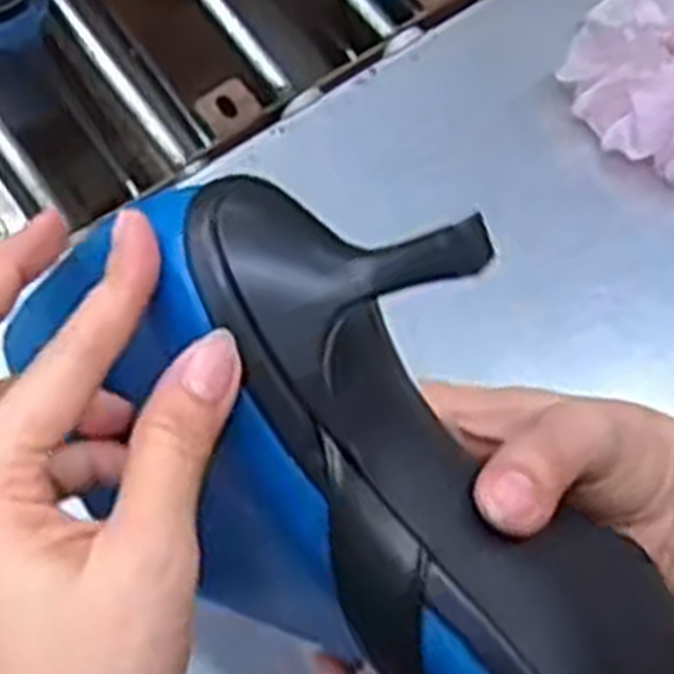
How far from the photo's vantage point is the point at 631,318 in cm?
56.4

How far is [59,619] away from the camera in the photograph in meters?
0.275

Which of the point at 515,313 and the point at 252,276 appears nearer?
the point at 252,276

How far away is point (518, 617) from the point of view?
1.059ft

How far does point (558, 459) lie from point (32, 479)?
0.470 ft

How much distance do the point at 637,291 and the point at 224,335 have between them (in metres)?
0.302

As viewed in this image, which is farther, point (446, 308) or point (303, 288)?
point (446, 308)

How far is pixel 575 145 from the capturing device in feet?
1.963

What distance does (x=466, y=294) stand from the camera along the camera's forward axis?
0.573m

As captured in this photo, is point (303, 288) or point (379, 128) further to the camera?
point (379, 128)

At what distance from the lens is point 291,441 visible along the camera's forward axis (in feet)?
1.071

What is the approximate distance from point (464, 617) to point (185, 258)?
11.5 centimetres

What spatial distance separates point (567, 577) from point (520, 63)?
0.333 m

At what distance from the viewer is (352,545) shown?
328 mm

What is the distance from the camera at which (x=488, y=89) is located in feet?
1.959

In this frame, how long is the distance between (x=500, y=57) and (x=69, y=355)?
1.207ft

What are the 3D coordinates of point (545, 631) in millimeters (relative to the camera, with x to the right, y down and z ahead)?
(52, 73, 326)

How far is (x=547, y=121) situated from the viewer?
602 mm

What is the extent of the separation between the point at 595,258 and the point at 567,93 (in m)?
0.086

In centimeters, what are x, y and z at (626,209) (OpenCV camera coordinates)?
(13.3, -5.9, 58.9)

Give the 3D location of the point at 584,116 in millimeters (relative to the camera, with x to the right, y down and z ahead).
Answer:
(115, -103, 590)
